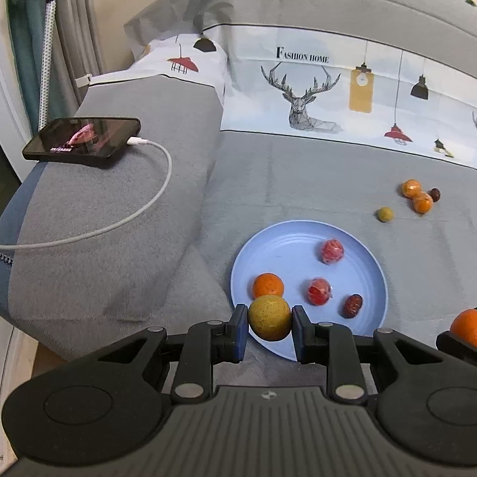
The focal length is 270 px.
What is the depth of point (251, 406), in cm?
5.5
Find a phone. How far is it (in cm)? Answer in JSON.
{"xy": [82, 137], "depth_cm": 23.7}
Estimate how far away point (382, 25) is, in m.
0.46
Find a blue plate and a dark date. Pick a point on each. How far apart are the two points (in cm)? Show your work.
Blue plate: pixel (279, 253), depth: about 36.6 cm
Dark date: pixel (353, 305), depth: about 31.9 cm
Gap across the image: about 10.9 cm
Depth gap = 36.6 - 31.9 = 4.7 cm
Straight-line distance = sqrt(gap across the image^2 + depth gap^2) = sqrt(10.9^2 + 4.7^2) = 11.9 cm
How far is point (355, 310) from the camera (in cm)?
31.7
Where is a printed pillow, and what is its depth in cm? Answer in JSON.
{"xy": [353, 95], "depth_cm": 57.9}
